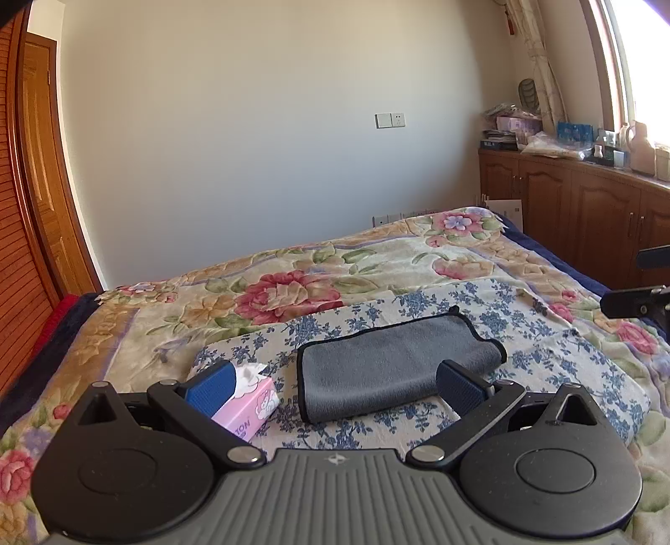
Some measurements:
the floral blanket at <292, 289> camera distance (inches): 31
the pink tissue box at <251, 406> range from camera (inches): 14
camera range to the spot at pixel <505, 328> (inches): 19
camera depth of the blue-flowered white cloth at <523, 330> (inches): 18
